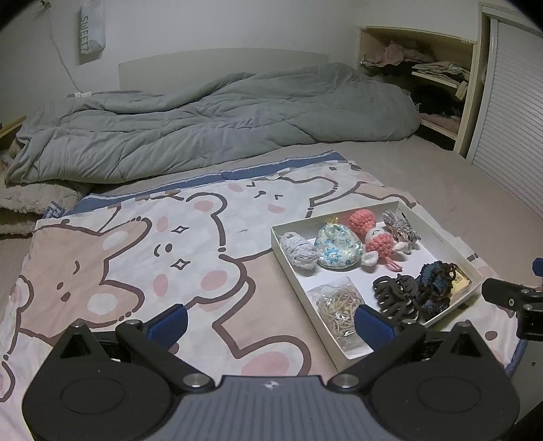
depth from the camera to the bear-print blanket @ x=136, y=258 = 0.444 metres
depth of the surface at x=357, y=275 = 0.418 metres
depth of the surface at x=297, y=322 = 0.353 metres
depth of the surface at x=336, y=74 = 1.075 metres
